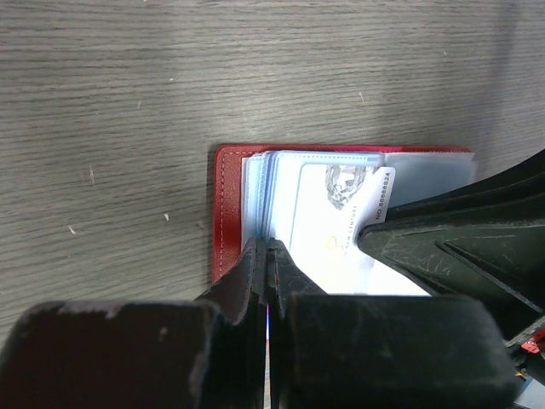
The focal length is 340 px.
Looking at the image, how far left or right of the fingertips is the whitish credit card seen at (375, 191)? No need to be exact. Tell me briefly.

Probably 0.05m right.

How far forward of the tool tip is the whitish credit card seen at (375, 191), along the tool axis? No need to be exact. Tell me briefly.

0.03m more.

